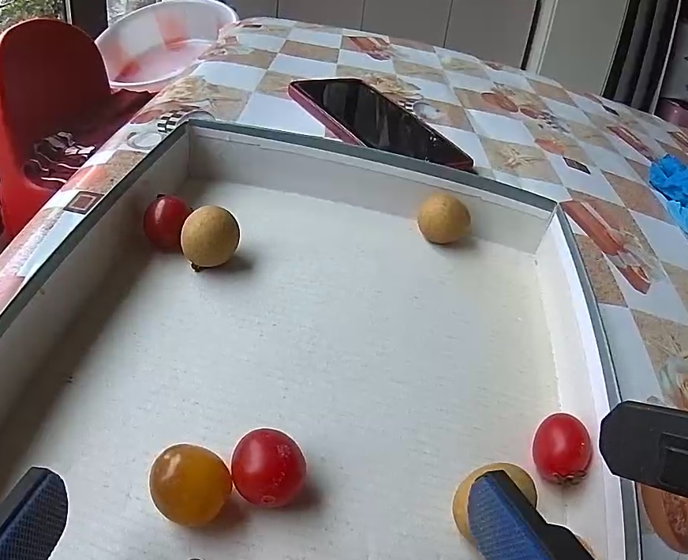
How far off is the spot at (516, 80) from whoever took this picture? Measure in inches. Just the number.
22.8
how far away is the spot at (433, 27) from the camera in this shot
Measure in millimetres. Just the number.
1496
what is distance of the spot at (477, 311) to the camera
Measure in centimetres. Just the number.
21.9
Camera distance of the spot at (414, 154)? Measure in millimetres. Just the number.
322
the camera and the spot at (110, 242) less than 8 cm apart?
no
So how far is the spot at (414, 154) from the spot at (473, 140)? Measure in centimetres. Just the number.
8.9
